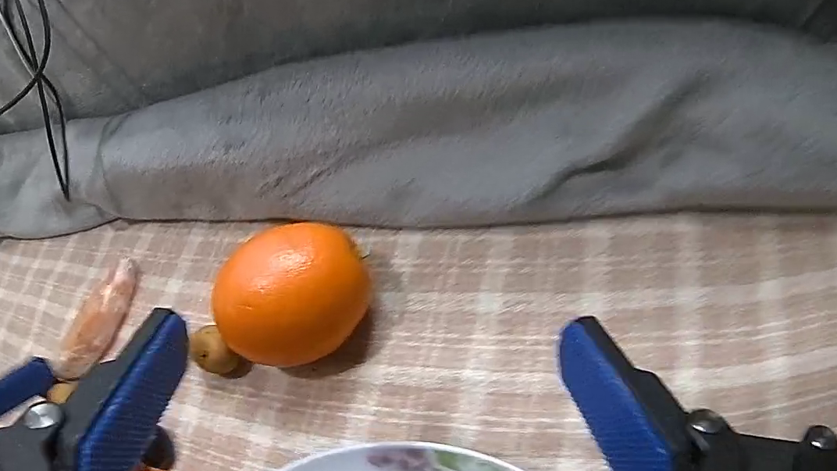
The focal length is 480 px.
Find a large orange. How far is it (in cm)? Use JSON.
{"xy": [293, 288], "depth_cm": 18.9}
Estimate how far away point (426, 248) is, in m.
0.242
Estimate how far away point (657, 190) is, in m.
0.195
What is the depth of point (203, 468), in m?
0.207
